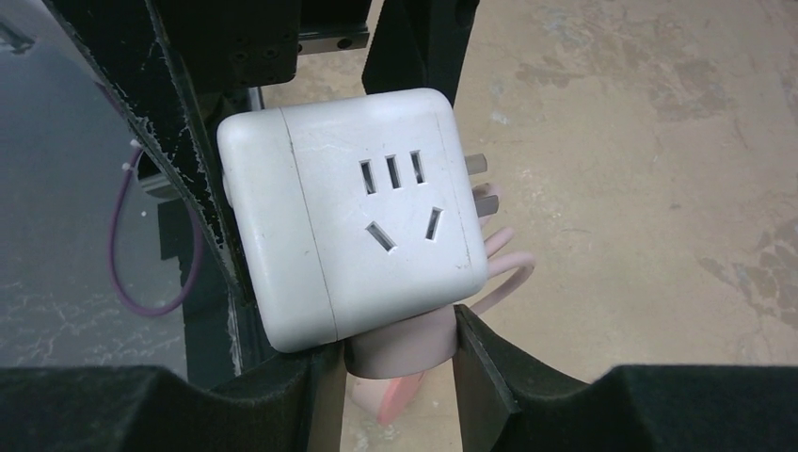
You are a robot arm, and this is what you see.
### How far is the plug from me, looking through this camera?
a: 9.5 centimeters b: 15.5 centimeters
a: 9.5 centimeters

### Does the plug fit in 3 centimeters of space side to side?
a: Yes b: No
b: No

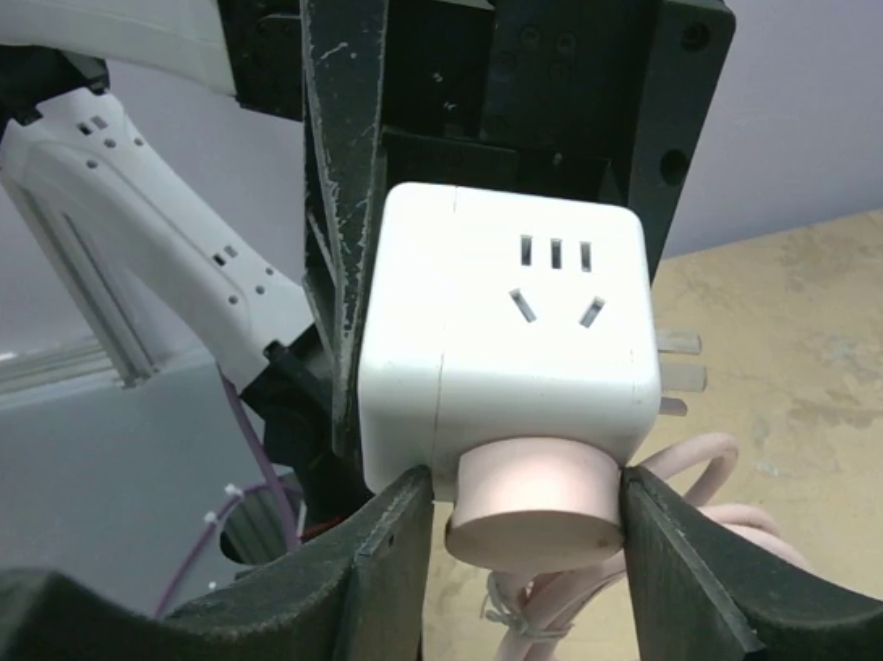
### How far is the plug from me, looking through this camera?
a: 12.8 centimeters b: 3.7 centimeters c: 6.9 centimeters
a: 12.8 centimeters

